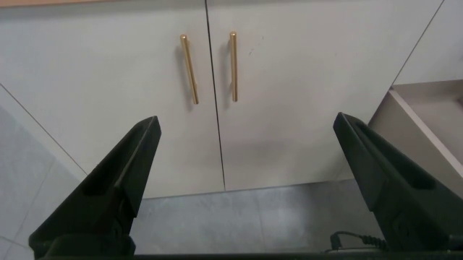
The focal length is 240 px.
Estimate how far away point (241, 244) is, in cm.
80.5
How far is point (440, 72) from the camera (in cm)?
49.4
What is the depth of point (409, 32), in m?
0.409
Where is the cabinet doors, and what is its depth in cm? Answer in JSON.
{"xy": [145, 108], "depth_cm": 47.0}
